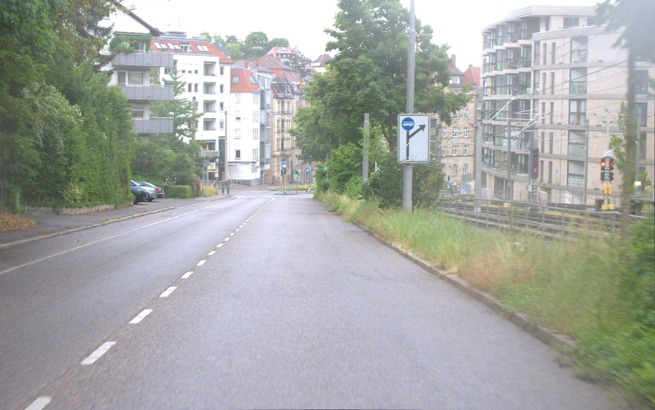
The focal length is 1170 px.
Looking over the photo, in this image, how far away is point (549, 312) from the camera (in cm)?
1276

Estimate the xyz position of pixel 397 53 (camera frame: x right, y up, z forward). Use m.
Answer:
(2.50, 5.07, 40.45)

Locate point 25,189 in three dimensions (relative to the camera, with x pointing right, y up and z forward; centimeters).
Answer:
(-1013, 39, 3948)

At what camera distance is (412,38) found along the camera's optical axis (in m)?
40.3

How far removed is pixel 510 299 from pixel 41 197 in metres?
33.2

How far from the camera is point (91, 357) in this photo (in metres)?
10.2

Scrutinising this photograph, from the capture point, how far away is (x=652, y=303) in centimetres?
1186

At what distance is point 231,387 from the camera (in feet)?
28.9

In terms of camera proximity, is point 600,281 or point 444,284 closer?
point 600,281

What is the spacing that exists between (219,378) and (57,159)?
37321 millimetres

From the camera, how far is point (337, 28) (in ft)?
139

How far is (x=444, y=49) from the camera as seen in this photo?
138ft

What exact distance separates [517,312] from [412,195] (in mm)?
23233

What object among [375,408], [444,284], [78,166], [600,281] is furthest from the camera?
[78,166]

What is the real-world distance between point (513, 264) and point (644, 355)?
6.55m

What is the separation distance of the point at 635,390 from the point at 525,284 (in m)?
6.71

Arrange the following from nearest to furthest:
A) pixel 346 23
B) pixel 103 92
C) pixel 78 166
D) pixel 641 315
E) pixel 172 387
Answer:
1. pixel 172 387
2. pixel 641 315
3. pixel 346 23
4. pixel 78 166
5. pixel 103 92

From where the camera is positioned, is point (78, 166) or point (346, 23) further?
point (78, 166)

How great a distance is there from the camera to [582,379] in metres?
9.26

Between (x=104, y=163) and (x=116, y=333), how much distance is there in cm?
3925

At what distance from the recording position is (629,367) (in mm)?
9051

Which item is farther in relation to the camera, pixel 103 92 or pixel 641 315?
pixel 103 92

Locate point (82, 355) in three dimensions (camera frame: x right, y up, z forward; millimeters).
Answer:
(-2123, -1340, 10193)
